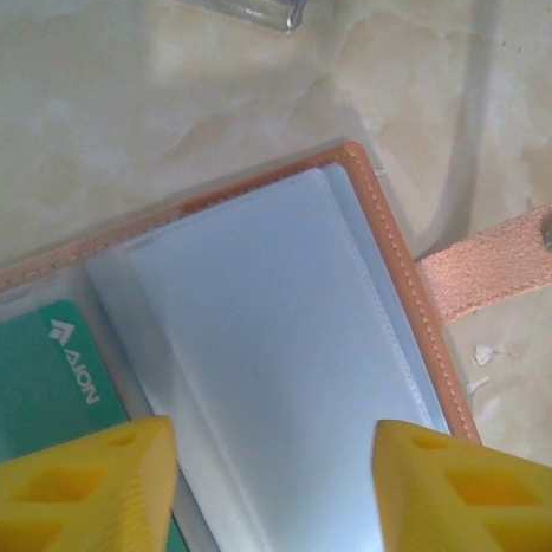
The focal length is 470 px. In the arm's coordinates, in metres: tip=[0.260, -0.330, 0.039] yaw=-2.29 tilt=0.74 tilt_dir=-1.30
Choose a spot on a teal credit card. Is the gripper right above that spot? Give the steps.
Teal credit card: pixel (15, 389)
Spot straight below the gripper: (243, 428)
Error right in the picture ≈ -0.048 m
Error up in the picture ≈ 0.010 m
Picture right, in the arm's axes = (cos(yaw), sin(yaw)) = (cos(-2.29), sin(-2.29)) = (-0.659, -0.752)
Picture up, in the arm's axes = (-sin(yaw), cos(yaw)) = (0.752, -0.659)
Move = error right · picture right + error up · picture up = -0.048 · (-0.659, -0.752) + 0.010 · (0.752, -0.659) = (0.039, 0.030) m
Target = tip + move = (0.260, -0.330) + (0.039, 0.030) = (0.299, -0.300) m
Distance to move = √(0.039² + 0.030²) = 0.049 m
Lined up (within 0.02 m)? 0.049 ≥ 0.02, so no
